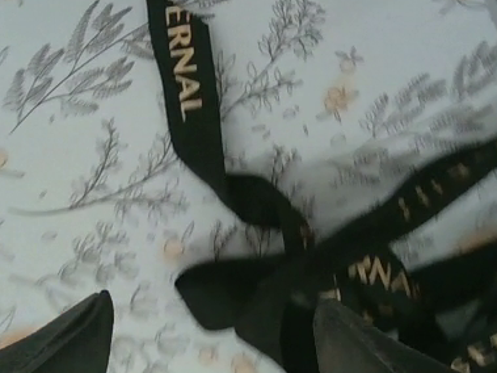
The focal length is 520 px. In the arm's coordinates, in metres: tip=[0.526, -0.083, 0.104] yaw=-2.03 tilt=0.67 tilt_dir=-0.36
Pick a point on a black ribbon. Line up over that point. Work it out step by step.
Black ribbon: pixel (265, 298)
Going straight down, the gripper lands at: (230, 244)
Offset right in the image ≈ 0.016 m
Offset up in the image ≈ -0.018 m
Image right, in the arm's axes = (cos(yaw), sin(yaw)) = (cos(-2.03), sin(-2.03)) = (-0.443, -0.896)
Image up, in the arm's axes = (-sin(yaw), cos(yaw)) = (0.896, -0.443)
Move = offset right × image right + offset up × image up = 0.016 × (-0.443, -0.896) + (-0.018) × (0.896, -0.443) = (-0.023, -0.006) m
Goal = tip + move = (0.526, -0.083) + (-0.023, -0.006) = (0.503, -0.089) m
Length of the move = √((-0.023)² + (-0.006)²) = 0.024 m
Already lined up (within 0.02 m)? 0.024 ≥ 0.02, so no
